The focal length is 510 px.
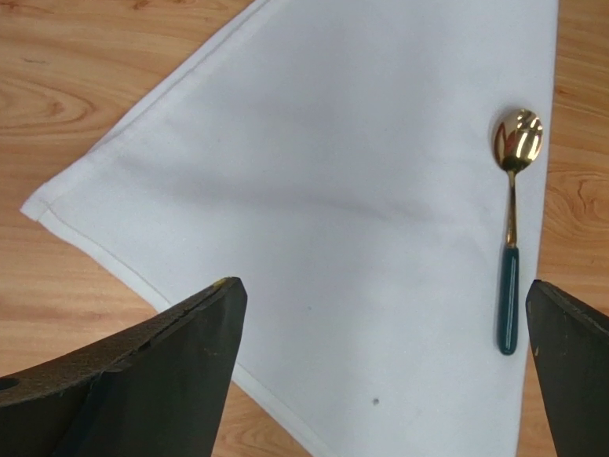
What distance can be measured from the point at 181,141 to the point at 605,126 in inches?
12.77

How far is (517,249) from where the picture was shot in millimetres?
374

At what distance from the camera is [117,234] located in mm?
328

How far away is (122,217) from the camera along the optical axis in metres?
0.33

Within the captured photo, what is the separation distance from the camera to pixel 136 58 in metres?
0.32

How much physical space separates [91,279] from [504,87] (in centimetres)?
30.8

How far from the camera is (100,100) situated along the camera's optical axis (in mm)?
320

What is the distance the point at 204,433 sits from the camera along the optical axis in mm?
124

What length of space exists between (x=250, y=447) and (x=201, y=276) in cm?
12.4

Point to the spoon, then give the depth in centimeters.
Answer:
(512, 234), 37.3 centimeters

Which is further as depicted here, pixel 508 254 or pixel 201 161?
pixel 508 254

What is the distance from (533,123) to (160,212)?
0.27 m

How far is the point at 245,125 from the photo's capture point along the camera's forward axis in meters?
0.33

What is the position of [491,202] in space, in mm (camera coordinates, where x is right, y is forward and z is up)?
(141, 369, 20)

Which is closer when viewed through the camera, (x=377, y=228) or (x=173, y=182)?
(x=173, y=182)

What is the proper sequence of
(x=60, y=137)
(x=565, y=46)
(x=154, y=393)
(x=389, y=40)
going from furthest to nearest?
(x=565, y=46), (x=389, y=40), (x=60, y=137), (x=154, y=393)

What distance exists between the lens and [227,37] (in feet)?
1.07

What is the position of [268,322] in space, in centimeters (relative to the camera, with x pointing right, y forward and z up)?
(-2.2, 34.9, -6.3)
